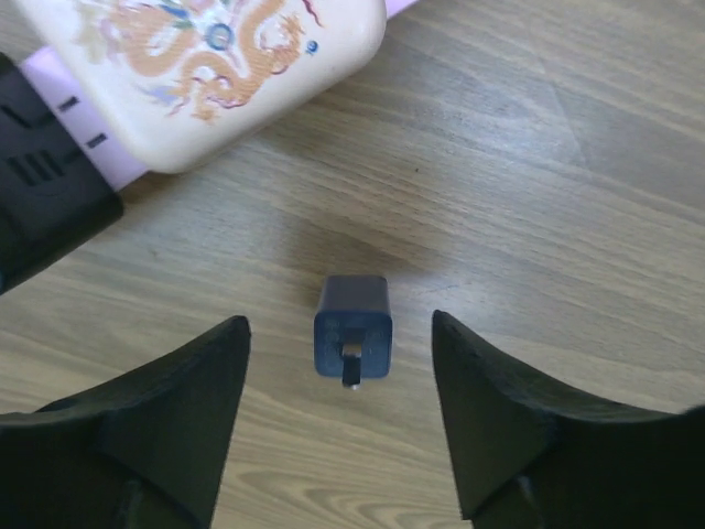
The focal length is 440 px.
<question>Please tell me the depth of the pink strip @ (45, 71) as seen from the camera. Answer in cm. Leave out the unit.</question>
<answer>12.4</answer>
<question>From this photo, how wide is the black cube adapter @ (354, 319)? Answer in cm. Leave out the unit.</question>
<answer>2.7</answer>
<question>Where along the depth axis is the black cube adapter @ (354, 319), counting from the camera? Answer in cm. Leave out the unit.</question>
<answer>15.1</answer>
